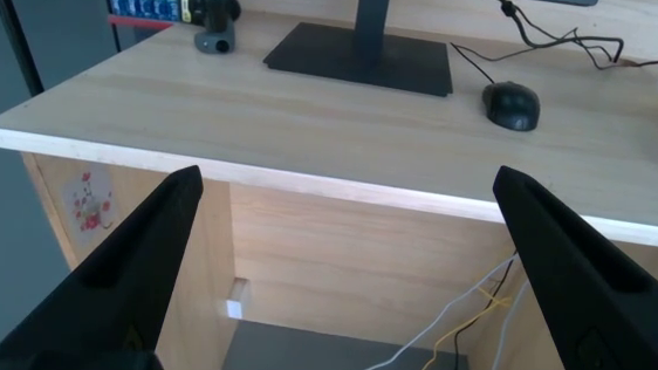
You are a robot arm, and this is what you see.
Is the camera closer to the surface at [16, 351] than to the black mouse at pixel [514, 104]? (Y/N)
Y

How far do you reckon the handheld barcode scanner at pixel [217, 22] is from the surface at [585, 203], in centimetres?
roughly 43.6 cm

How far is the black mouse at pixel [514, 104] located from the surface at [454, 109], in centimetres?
roughly 5.6 cm

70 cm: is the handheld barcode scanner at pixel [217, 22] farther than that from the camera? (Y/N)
N

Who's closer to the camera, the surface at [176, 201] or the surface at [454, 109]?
the surface at [176, 201]

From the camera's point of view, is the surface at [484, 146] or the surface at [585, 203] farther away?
the surface at [484, 146]

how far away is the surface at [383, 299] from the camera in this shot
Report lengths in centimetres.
roughly 98.9 cm

